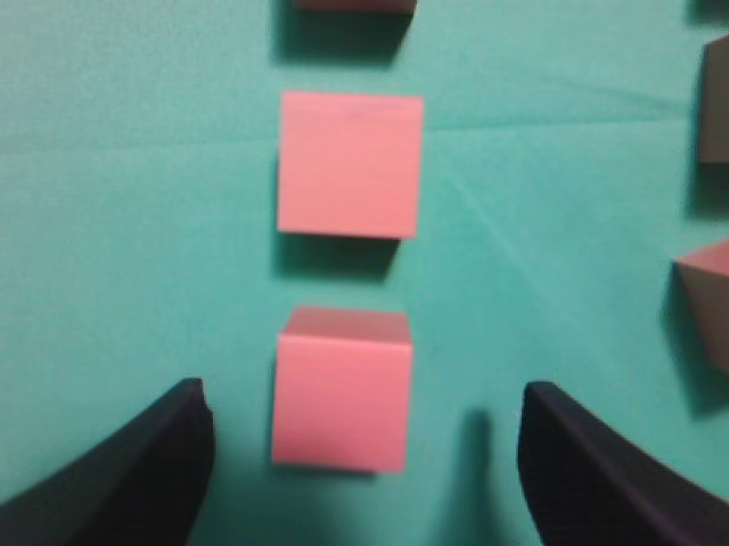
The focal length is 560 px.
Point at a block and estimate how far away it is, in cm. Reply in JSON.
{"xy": [345, 358], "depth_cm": 12.6}
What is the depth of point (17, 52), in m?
0.15
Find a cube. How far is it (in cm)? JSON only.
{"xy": [704, 267], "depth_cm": 14.1}
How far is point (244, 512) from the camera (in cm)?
16.3
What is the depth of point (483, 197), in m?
0.15
